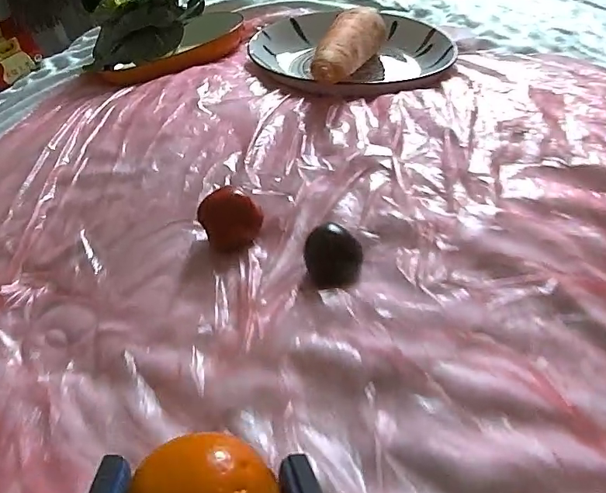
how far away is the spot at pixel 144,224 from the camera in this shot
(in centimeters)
26.9cm
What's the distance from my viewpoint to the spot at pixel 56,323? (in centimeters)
22.3cm
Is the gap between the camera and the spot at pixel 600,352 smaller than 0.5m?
yes
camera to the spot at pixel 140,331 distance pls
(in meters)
0.217m
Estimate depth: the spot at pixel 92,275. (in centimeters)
24.5cm
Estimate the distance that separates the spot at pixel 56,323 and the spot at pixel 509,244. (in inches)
9.4in
